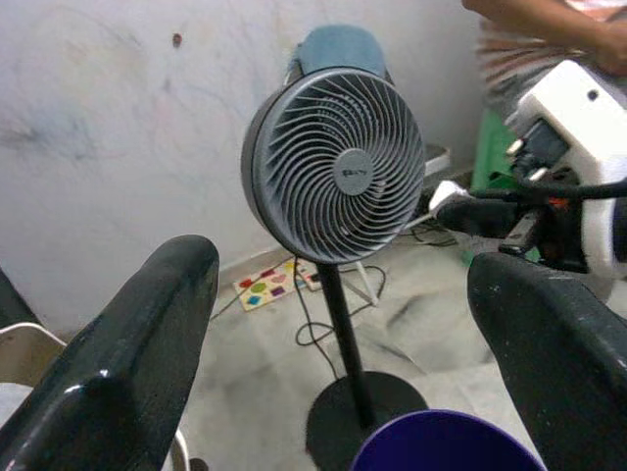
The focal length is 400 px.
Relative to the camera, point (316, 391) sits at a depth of 102.0 cm.
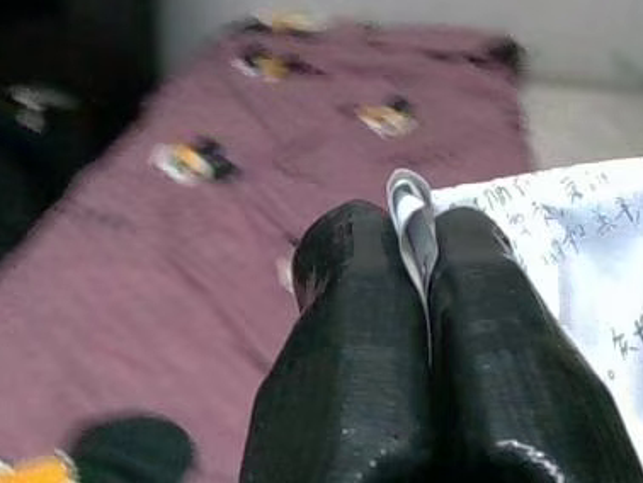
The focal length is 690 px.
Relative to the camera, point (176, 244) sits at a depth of 78.3 cm.
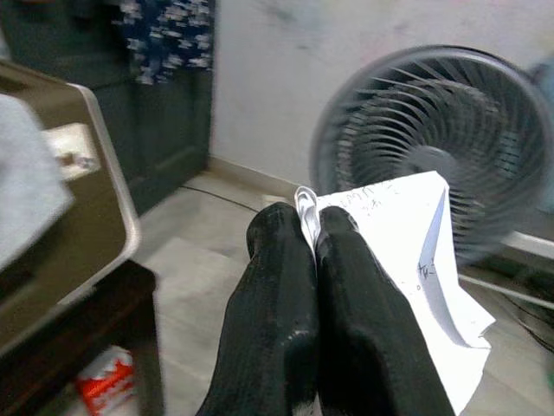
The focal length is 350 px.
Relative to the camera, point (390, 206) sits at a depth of 12.1 cm.
